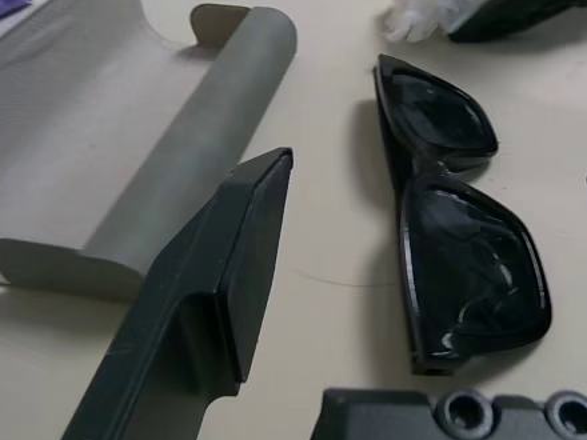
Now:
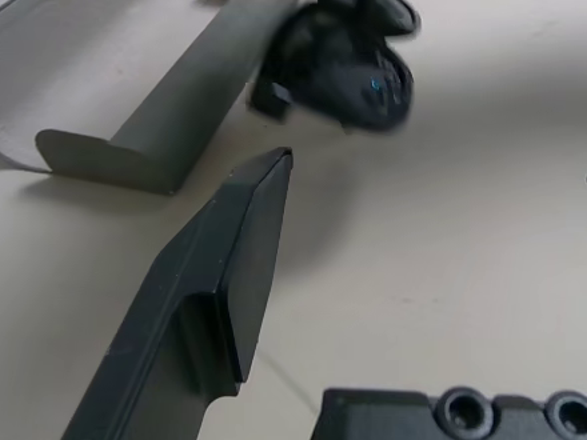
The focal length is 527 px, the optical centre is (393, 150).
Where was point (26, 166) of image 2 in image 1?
out of view
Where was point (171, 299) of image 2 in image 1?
on the gripper
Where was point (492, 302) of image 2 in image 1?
hidden
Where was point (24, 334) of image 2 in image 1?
out of view
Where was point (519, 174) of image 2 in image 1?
[579, 249]
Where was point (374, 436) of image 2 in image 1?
on the gripper
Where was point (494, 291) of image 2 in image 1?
hidden
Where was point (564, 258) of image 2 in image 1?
out of view
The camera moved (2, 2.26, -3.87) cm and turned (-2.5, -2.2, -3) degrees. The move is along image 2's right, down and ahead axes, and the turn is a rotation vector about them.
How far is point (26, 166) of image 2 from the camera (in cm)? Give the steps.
Match in image 1: out of view, so can't triangulate
Depth ≈ 23.2 cm
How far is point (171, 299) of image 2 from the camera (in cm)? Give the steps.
Match in image 1: it moves with the camera, so can't triangulate
Depth ≈ 7.6 cm
